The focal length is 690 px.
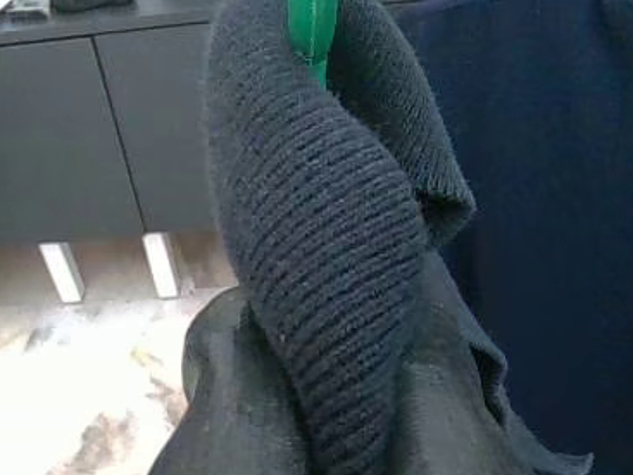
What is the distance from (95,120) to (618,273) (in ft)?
2.40

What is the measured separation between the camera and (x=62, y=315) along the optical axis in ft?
4.07

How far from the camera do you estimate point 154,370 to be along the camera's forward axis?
3.668 feet

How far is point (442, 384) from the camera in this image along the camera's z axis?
0.211 ft

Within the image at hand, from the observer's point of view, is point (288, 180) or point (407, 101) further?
point (407, 101)

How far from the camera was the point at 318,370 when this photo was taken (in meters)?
0.06

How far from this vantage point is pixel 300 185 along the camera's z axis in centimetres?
6.7

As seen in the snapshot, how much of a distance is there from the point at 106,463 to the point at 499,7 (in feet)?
2.82

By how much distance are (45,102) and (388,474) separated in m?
0.94

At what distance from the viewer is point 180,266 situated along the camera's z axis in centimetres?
126.9

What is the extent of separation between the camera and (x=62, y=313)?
1.25m

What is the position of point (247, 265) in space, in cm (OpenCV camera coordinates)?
(-0.7, 0.3, 6.9)

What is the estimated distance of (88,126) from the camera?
925 millimetres

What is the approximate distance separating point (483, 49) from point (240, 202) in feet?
1.01

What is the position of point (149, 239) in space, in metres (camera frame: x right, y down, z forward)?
(-0.284, 0.004, 1.160)

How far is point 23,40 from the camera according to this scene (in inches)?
33.49

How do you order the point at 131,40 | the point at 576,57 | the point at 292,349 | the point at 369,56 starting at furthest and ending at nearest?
the point at 131,40 → the point at 576,57 → the point at 369,56 → the point at 292,349

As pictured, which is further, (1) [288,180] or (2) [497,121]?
(2) [497,121]

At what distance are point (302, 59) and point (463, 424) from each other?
0.04m

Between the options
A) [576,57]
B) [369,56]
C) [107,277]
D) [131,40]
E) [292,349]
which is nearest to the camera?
[292,349]

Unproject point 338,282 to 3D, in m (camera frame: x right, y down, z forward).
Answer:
(0.002, 0.004, 0.064)

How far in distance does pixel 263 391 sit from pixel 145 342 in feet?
3.80

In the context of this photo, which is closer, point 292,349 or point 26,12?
point 292,349
